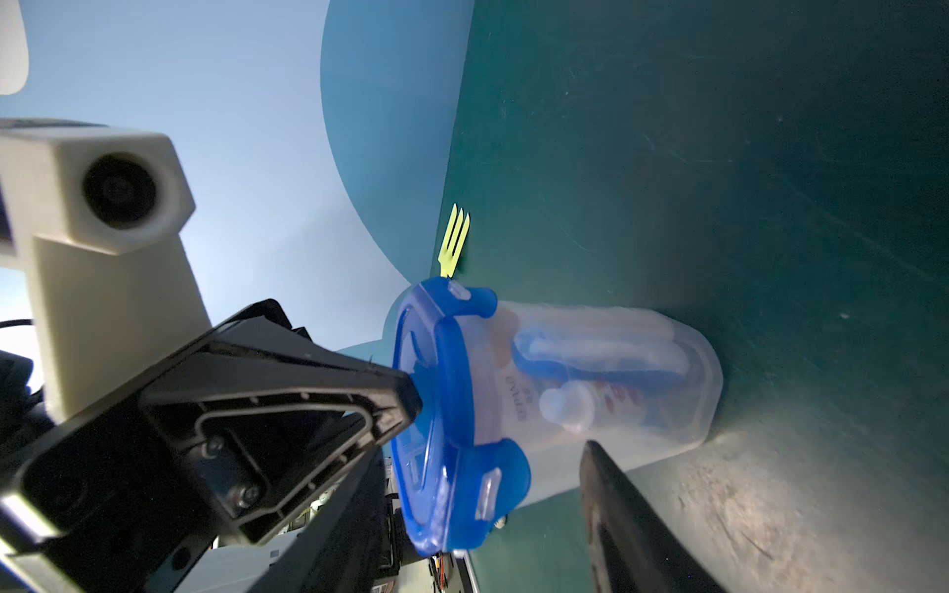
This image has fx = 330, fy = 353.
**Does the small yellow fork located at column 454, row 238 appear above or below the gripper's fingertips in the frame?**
Above.

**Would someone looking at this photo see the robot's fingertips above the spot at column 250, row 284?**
No.

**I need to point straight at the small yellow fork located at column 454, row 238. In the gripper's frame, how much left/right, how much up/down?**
Left 35 millimetres / down 86 millimetres.

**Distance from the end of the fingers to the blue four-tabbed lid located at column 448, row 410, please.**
17 millimetres.

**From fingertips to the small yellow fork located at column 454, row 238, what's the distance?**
416 millimetres.

